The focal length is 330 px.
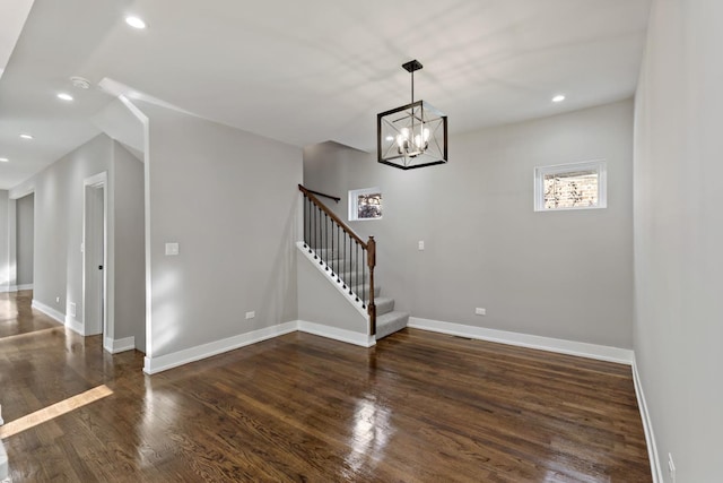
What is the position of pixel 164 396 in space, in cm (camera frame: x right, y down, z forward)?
(-173, 136, 293)

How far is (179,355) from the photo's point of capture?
145 inches

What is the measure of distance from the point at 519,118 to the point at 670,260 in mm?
2964

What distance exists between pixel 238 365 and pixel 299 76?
118 inches

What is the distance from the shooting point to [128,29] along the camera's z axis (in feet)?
7.64

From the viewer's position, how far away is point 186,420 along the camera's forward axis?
2.53 m

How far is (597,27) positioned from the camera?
236 centimetres

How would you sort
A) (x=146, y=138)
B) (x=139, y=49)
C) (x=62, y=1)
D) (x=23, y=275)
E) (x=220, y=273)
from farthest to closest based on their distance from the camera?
1. (x=23, y=275)
2. (x=220, y=273)
3. (x=146, y=138)
4. (x=139, y=49)
5. (x=62, y=1)

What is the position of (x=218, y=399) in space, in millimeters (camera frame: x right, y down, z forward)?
(-1221, 1352, 2846)

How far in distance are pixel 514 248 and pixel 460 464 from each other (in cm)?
291

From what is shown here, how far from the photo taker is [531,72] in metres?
2.99

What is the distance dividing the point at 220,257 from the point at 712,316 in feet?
13.8

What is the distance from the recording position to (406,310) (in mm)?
5188

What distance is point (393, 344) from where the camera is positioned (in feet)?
14.2

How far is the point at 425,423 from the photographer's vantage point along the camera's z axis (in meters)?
2.46

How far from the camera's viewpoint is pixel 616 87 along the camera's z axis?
10.7 ft

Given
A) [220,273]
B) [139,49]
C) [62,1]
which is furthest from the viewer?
[220,273]

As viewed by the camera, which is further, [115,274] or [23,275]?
[23,275]

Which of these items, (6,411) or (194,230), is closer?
(6,411)

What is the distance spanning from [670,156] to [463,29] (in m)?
1.52

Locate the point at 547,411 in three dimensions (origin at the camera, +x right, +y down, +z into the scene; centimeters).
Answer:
(147, 134, 262)

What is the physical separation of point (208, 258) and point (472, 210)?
11.4 feet

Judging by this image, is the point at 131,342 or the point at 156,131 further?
the point at 131,342
